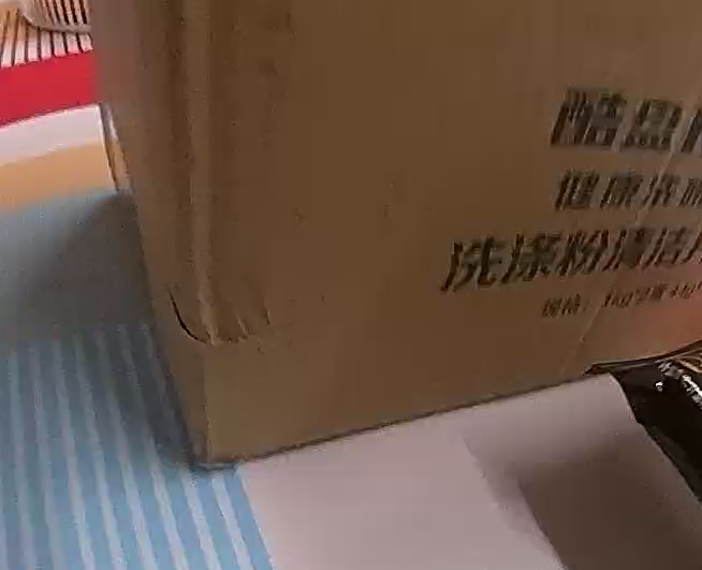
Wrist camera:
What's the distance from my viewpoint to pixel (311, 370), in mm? Maybe 135mm.
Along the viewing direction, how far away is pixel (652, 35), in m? It's 0.106m away.
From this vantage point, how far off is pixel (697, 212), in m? About 0.146m from the camera.
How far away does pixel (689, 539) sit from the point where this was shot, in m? Close to 0.147m.
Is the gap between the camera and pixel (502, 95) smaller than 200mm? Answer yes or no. yes
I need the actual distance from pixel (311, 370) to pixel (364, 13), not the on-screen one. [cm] 7.4cm
